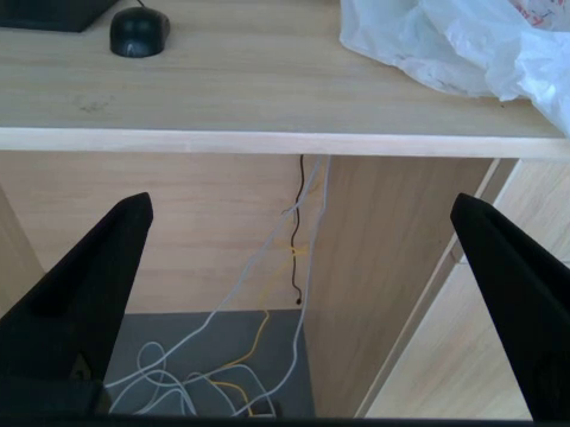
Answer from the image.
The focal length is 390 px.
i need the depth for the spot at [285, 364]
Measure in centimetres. about 112.7 centimetres
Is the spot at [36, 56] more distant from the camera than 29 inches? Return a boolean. false
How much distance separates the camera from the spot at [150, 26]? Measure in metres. about 0.376 metres
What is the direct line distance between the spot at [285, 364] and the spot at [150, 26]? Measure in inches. about 38.6 inches
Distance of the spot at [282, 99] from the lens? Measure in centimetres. about 32.7 centimetres
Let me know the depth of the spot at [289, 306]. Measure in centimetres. about 125.3 centimetres
